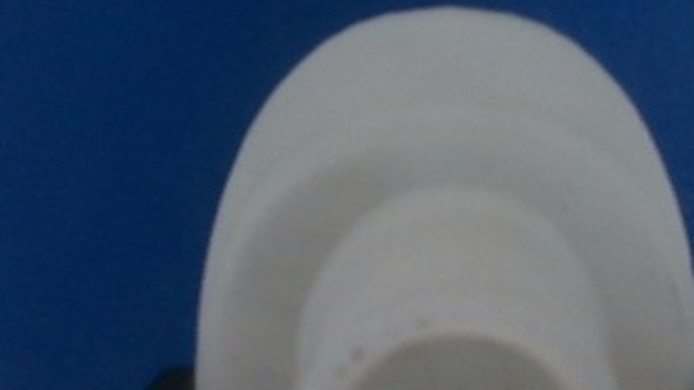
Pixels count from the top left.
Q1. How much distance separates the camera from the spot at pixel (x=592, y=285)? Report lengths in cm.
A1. 10.6 cm

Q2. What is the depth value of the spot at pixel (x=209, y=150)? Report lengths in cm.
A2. 13.8 cm

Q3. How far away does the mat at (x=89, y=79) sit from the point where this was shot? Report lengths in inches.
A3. 5.4 in

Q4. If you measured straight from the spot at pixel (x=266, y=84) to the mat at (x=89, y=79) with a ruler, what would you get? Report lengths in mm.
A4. 22 mm

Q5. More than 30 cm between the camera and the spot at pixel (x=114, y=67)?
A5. Nope

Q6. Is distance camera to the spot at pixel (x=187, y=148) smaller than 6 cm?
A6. Nope

